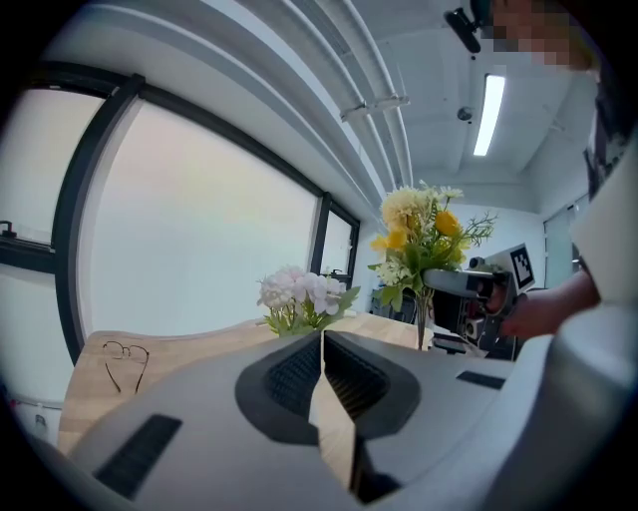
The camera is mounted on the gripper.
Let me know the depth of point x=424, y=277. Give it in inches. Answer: 6.5
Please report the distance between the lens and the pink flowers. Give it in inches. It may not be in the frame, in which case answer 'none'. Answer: 7.0
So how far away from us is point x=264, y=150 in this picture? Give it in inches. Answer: 33.9
